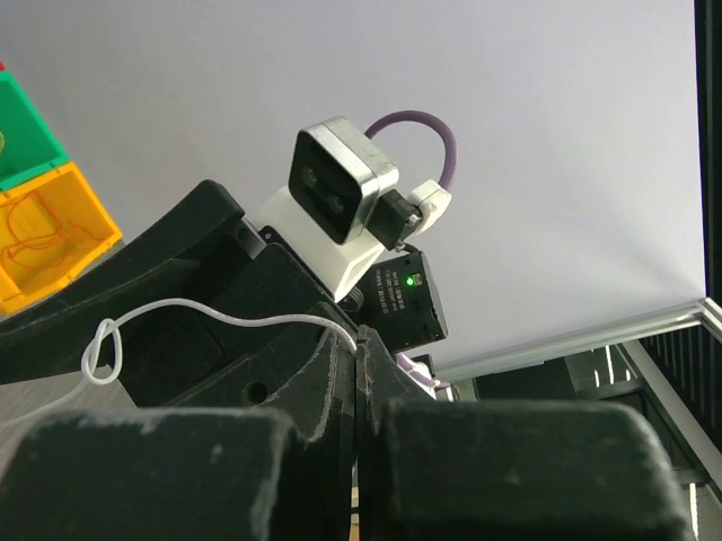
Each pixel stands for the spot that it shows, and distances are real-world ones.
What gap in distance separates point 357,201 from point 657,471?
0.520ft

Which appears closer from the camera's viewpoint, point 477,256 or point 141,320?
point 141,320

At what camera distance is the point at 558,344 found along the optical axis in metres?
0.84

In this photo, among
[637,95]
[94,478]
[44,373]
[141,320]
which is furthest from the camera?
[637,95]

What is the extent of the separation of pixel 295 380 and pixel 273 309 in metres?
0.10

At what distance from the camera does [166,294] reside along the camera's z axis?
0.630 ft

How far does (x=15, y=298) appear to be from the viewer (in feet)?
1.67

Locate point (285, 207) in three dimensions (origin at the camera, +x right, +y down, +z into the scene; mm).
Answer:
(-36, -31, 211)

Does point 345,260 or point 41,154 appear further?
point 41,154

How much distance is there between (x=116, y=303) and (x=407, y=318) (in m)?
0.15

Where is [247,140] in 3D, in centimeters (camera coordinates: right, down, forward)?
(-18.5, -21.4, 71.4)

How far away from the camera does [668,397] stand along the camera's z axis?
2729 mm

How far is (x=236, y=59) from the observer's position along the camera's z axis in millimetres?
656

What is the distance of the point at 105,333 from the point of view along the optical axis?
17.5 cm

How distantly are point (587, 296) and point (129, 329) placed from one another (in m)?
0.81

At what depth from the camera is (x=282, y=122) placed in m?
0.70

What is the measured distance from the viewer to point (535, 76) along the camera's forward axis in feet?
2.11

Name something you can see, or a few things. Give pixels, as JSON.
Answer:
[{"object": "white cable", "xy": [226, 319]}]
